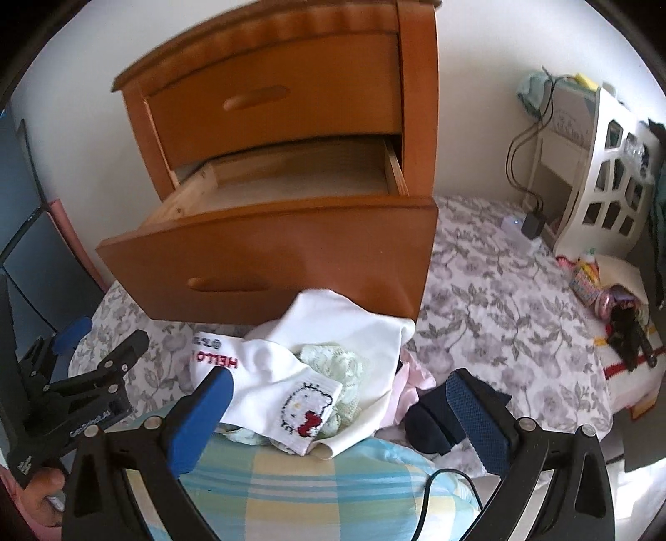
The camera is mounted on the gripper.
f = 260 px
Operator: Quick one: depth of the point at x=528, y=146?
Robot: 50.9 centimeters.
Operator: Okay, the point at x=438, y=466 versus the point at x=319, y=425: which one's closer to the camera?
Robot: The point at x=319, y=425.
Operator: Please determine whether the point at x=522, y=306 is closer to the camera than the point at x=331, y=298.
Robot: Nope.
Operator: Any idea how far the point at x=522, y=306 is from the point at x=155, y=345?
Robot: 73.4 centimeters.
